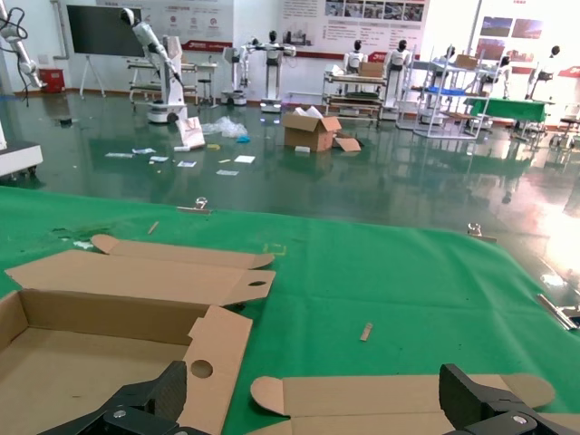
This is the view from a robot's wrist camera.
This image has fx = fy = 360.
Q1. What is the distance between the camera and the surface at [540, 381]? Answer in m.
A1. 0.38 m

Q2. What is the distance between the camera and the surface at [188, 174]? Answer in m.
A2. 3.17 m

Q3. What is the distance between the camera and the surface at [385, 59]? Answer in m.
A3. 5.10 m

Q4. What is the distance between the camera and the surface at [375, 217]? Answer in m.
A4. 2.62 m

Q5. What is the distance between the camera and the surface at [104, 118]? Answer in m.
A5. 4.67 m

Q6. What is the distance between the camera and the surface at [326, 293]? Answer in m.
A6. 0.52 m

